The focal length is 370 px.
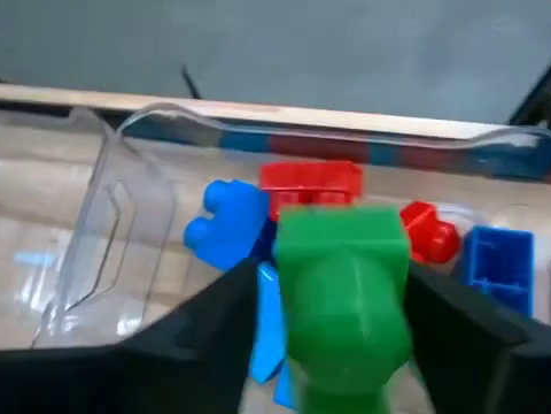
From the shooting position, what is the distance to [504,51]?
47.75 inches

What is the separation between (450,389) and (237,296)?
4.8 centimetres

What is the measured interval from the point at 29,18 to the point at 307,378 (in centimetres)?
228.6

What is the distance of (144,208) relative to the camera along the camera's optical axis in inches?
13.26

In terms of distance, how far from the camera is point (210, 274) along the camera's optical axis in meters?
0.305

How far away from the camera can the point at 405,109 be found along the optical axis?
1.244m

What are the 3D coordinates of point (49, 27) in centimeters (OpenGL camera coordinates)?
(-104.0, 83.0, -177.4)

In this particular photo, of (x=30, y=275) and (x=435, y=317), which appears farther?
(x=30, y=275)

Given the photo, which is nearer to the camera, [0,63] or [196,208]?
[196,208]

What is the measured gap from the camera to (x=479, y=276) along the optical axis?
0.210 m

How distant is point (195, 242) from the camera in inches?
11.02

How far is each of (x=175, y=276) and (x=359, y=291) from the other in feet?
0.843

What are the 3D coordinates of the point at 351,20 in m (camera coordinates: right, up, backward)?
(0.292, 0.711, -1.407)

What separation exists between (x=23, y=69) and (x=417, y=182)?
199.3 cm

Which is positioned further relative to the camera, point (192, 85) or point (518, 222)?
point (192, 85)

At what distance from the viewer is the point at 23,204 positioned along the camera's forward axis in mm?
370

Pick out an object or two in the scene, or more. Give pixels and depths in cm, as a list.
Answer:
- green block (341, 292): 7.9 cm

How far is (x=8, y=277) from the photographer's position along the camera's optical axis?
350 mm
